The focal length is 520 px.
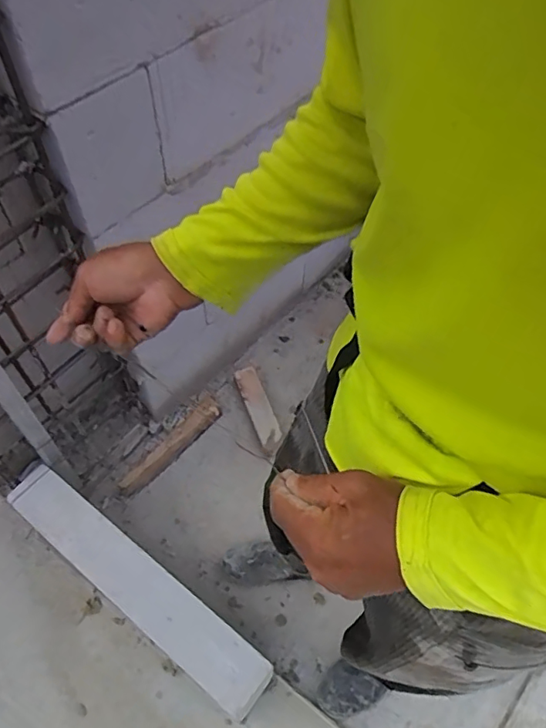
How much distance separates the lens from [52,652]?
3.442 ft

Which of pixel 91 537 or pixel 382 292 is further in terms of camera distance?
pixel 91 537

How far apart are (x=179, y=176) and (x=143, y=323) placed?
0.560 meters

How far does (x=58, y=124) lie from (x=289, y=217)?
465 millimetres

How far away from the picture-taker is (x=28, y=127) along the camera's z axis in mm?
679

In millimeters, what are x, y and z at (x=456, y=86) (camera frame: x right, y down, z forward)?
(62, -93, 187)

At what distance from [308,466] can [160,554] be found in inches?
30.64

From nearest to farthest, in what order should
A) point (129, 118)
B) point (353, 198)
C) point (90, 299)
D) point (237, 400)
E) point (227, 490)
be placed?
point (353, 198)
point (90, 299)
point (129, 118)
point (227, 490)
point (237, 400)

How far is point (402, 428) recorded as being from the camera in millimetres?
351

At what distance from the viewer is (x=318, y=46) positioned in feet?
3.308

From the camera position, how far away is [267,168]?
1.335 feet

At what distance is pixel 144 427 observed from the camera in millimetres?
1332

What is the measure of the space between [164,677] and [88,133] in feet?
3.289

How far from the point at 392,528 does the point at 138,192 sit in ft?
2.391

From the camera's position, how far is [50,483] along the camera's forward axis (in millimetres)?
1005

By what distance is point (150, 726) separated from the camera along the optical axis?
970 millimetres

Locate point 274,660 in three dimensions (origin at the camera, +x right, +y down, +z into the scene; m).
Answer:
(0.004, 0.621, 1.051)

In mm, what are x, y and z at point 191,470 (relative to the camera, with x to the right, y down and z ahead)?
(-207, 273, 1309)

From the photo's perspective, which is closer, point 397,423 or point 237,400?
point 397,423

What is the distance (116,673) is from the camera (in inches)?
40.53

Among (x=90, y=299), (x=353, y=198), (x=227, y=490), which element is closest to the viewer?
(x=353, y=198)

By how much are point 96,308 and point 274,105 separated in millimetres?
727

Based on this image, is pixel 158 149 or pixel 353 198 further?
pixel 158 149
